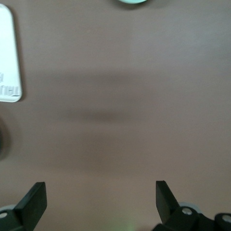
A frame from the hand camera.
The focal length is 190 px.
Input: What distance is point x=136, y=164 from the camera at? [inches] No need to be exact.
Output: 22 inches or so.
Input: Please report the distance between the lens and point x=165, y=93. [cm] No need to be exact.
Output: Roughly 49 centimetres.
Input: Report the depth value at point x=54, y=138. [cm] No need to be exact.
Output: It's roughly 59 centimetres from the lens.
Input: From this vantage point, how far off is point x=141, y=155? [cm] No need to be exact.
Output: 55 centimetres, roughly.
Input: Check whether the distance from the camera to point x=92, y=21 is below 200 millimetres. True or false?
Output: false
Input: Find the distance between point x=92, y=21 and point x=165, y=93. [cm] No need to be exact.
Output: Straight line: 26 centimetres.
